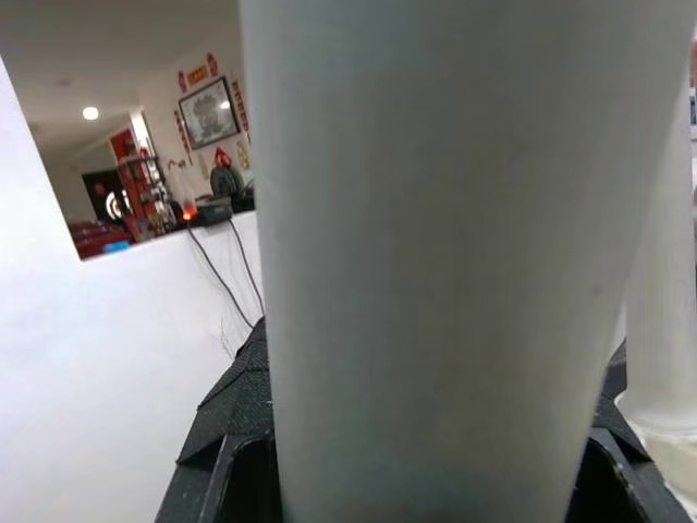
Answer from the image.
What's farther from the viewpoint: pixel <197, 429> or pixel <538, 67>? Answer: Pixel <197, 429>.
Distance of pixel <211, 437> from the lens? No need to be exact. Answer: 64 mm.
camera to pixel <209, 428> distance pls
No need to be exact. Answer: 66 mm.
If I drew a straight line from pixel <197, 429> to the leg located at <435, 272>, how long would it be? No need to be exact. Answer: 45 mm.
Please give distance of pixel <538, 67> from pixel <209, 428>. No need to be exact. Answer: 64 mm.
What's the distance to the leg located at <435, 272> from the camera position? No need to be exact. Answer: 50 mm.
